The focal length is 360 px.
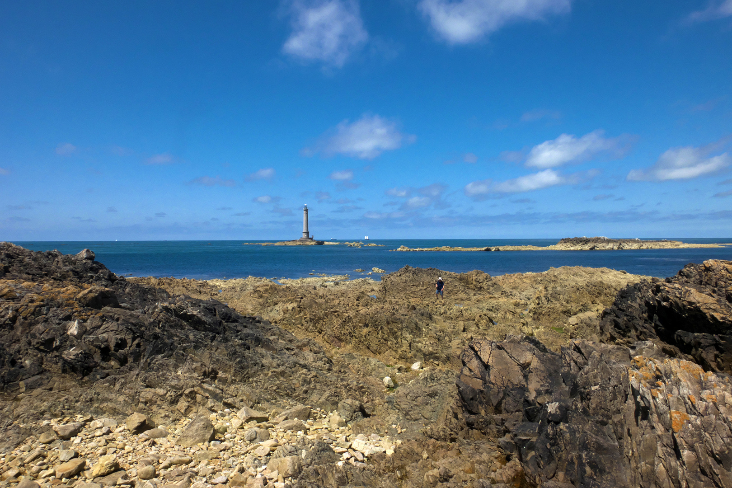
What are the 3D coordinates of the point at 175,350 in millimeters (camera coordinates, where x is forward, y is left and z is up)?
(9453, 4950, -2777)

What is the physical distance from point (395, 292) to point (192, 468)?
948 inches

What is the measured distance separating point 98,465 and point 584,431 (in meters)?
7.39

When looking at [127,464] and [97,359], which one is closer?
[127,464]

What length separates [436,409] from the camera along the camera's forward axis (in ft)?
29.1

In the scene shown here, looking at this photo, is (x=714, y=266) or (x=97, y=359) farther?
(x=714, y=266)

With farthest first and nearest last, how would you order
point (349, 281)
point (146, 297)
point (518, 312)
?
point (349, 281) → point (518, 312) → point (146, 297)

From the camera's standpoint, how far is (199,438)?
22.0ft

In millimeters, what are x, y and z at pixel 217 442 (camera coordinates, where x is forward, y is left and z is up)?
(6742, 2760, -3673)

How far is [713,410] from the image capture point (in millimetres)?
4570

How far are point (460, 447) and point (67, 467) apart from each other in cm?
639

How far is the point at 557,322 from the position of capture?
19.4m

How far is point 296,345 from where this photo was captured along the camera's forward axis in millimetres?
13195

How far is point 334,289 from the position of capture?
32906 mm

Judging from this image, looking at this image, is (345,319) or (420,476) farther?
(345,319)

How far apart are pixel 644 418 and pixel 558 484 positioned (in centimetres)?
154

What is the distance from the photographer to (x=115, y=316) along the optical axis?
9.88 m

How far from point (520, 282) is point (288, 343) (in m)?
26.2

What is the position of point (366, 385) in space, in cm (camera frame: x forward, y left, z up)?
(1052, -2, -410)

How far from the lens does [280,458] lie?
629 centimetres

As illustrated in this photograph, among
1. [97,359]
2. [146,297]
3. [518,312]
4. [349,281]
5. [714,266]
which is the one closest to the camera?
[97,359]

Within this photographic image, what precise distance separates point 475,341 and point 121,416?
305 inches

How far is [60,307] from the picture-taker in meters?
9.52
